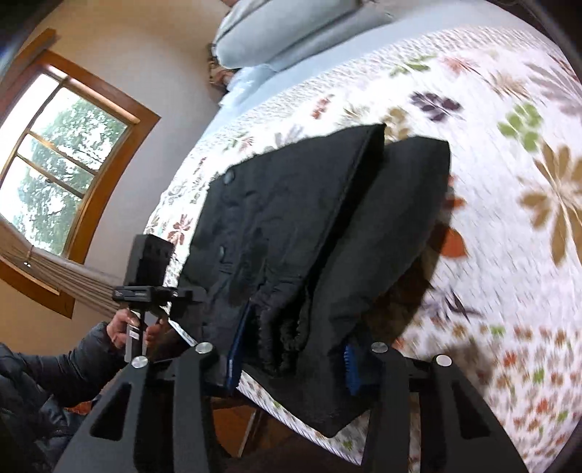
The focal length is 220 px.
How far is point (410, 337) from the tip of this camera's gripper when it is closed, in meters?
0.10

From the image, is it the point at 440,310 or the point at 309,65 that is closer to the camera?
the point at 440,310

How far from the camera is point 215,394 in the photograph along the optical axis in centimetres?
6.6

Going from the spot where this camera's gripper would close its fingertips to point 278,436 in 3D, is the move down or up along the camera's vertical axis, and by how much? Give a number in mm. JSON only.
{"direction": "down", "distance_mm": 680}

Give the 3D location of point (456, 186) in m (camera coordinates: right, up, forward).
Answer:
(0.154, 0.058, 0.161)

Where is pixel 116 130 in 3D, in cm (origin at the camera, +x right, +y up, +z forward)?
(-138.0, 93.4, 118.2)

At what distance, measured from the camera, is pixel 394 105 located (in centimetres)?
26.1

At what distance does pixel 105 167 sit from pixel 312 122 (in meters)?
1.61

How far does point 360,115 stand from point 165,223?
0.76 m

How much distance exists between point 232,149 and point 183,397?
2.394 feet

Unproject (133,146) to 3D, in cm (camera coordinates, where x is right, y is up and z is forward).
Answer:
(-119.9, 77.0, 126.6)

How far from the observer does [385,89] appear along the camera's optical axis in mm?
291

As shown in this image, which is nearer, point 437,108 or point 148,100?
point 437,108

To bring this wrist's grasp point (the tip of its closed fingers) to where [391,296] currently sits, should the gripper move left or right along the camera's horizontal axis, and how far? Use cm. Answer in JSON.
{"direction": "right", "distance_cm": 8.2}

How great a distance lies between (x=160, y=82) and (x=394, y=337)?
223.0cm

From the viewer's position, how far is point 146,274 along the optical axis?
0.27m

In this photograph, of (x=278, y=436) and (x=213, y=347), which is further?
(x=278, y=436)

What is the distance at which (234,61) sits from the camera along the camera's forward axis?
71.9cm

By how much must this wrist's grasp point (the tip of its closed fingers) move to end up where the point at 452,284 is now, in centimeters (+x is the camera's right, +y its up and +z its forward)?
(12.5, 0.8, 1.1)

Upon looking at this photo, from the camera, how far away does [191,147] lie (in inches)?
63.60

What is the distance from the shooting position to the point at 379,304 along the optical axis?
175mm

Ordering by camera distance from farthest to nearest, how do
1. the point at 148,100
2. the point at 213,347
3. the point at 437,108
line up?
the point at 148,100 > the point at 437,108 > the point at 213,347

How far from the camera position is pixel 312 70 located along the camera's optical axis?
58.6 centimetres

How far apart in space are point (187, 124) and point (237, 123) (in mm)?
1152

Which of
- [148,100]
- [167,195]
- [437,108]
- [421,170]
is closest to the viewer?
[421,170]

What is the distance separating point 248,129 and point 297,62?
431 millimetres

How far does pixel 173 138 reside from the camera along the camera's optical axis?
4.897 ft
